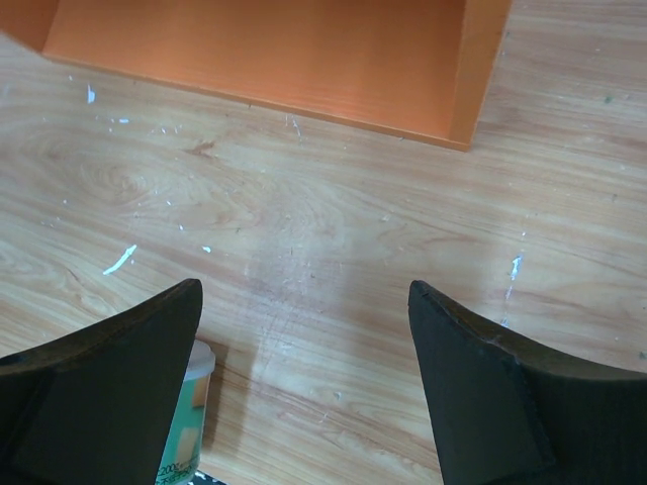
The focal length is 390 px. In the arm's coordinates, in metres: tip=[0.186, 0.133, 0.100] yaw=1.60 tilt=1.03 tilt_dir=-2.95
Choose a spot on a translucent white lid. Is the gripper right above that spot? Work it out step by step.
Translucent white lid: at (200, 366)
Where the gripper would land: (350, 292)
Offset right in the picture ≈ -0.078 m
Offset up in the picture ≈ -0.041 m
Picture right, in the arm's axes = (cos(yaw), sin(yaw)) = (cos(1.60), sin(1.60)) = (-0.029, 1.000)
Picture up, in the arm's axes = (-sin(yaw), cos(yaw)) = (-1.000, -0.029)
Move = offset right × picture right + offset up × picture up = -0.078 × (-0.029, 1.000) + (-0.041) × (-1.000, -0.029) = (0.043, -0.077) m
Goal = tip + move = (0.186, 0.133) + (0.043, -0.077) = (0.229, 0.056) m
Length of the move = √(0.043² + (-0.077)²) = 0.088 m
Lined up (within 0.02 m)? 0.088 ≥ 0.02, so no
